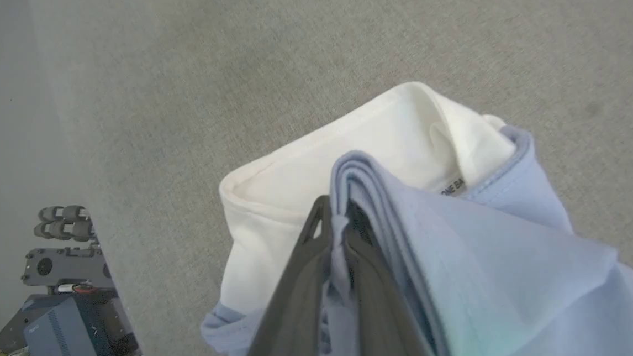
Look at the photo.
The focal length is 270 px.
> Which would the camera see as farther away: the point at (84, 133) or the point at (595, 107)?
point at (84, 133)
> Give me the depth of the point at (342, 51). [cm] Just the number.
17.1
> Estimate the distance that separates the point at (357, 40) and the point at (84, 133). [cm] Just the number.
19.6
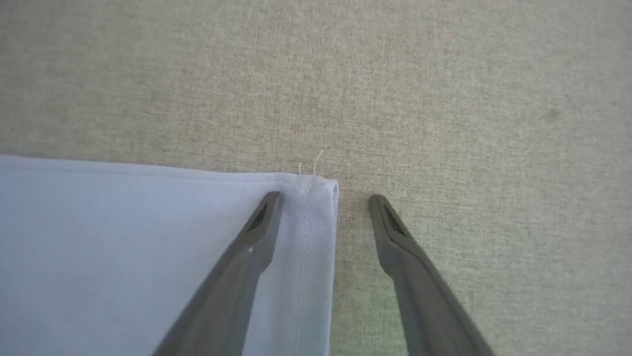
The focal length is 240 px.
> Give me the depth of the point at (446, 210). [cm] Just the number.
10.4
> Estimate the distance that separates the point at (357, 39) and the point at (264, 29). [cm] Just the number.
4.2
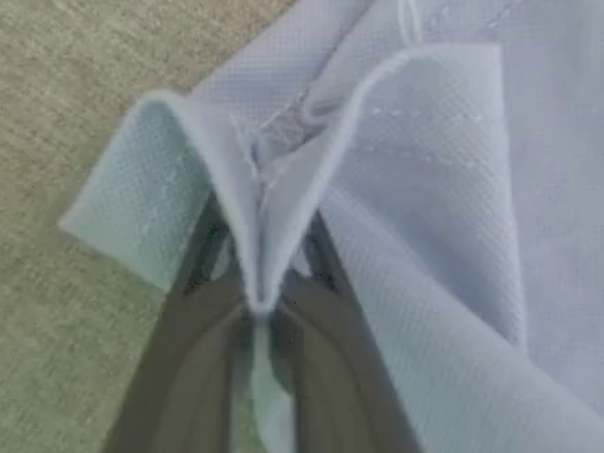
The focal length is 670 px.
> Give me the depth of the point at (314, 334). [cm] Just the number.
7.7
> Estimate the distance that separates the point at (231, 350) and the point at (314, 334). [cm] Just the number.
1.0
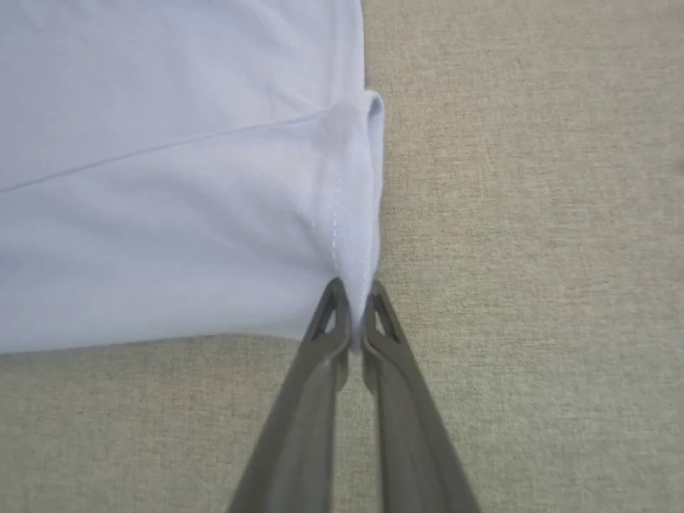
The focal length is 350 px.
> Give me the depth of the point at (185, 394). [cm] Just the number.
15.6
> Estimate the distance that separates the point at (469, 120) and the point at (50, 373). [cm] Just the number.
24.3
